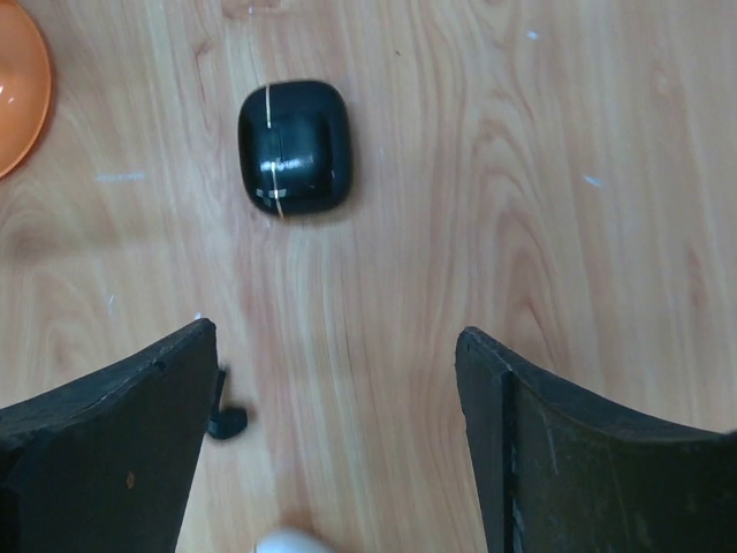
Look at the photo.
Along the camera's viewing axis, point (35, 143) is 21.4 cm out.
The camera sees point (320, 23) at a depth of 20.8 cm.
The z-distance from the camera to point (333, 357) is 20.8 cm.
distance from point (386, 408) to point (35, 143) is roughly 19.3 cm
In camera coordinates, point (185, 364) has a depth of 12.0 cm.
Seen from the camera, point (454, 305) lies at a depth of 20.6 cm.
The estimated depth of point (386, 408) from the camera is 20.7 cm.
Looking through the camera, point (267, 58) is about 20.9 cm away.
